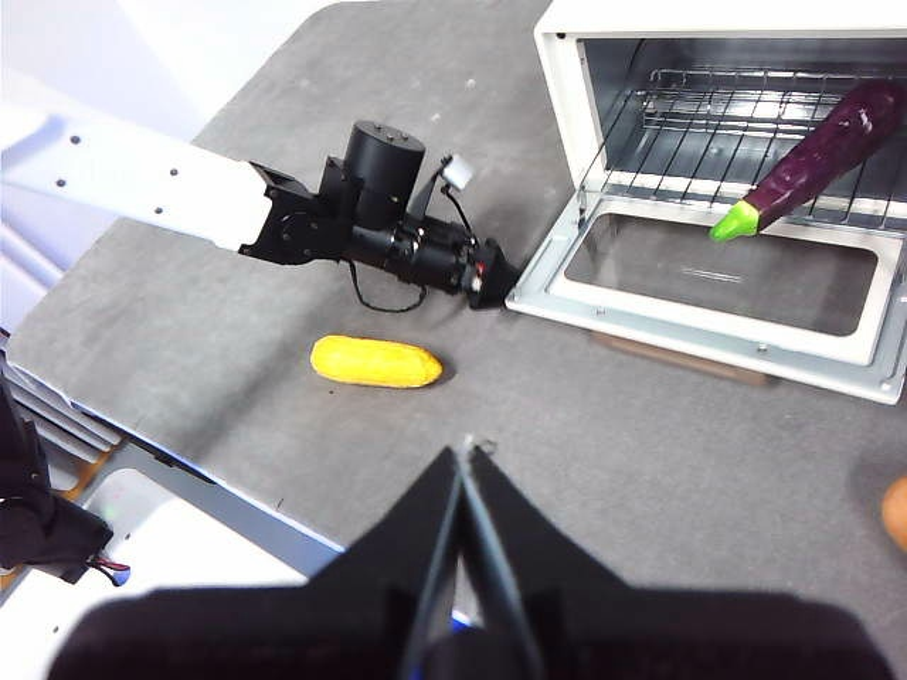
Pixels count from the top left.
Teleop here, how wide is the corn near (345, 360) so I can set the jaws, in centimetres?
approx. 3.9 cm
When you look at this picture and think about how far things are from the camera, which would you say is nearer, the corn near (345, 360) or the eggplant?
the eggplant
